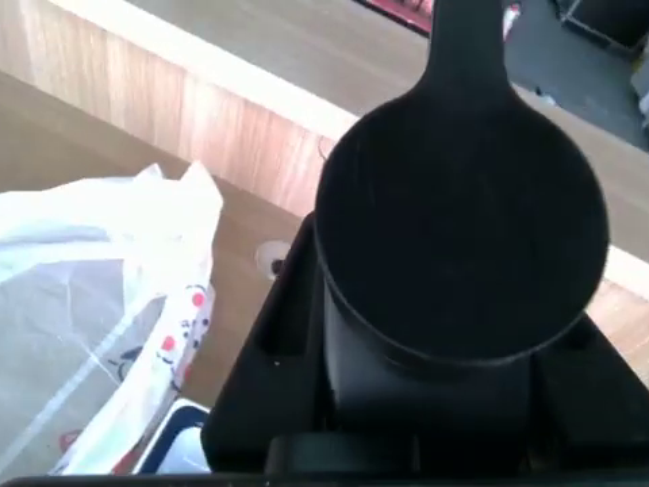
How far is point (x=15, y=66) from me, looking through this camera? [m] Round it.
Roughly 0.56 m from the viewpoint.
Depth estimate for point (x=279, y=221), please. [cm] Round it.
Close to 57 cm.
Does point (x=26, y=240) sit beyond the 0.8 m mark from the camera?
nope
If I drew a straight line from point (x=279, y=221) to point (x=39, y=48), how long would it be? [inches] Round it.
I get 13 in.
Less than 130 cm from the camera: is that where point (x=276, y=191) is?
yep
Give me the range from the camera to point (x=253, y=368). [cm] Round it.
About 8 cm from the camera.
